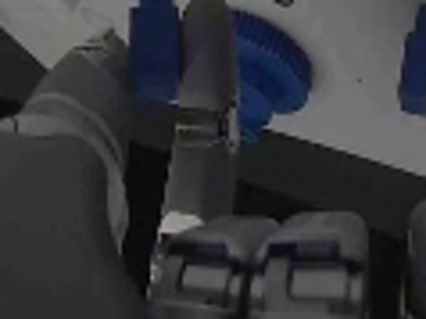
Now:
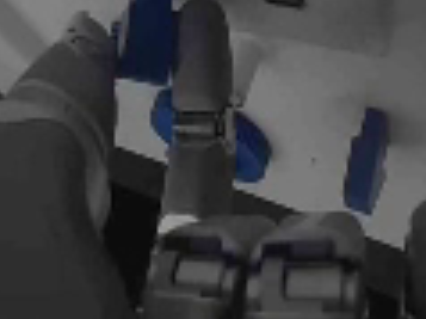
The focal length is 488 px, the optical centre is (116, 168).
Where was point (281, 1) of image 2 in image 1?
out of view
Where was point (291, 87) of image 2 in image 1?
out of view
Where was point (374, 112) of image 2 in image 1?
out of view
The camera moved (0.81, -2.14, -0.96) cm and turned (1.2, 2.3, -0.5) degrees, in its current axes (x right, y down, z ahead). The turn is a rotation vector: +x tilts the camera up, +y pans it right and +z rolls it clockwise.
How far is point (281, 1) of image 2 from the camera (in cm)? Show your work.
In image 1: out of view, so can't triangulate
Depth ≈ 11.6 cm
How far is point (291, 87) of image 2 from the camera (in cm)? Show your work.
In image 1: out of view, so can't triangulate
Depth ≈ 16.4 cm
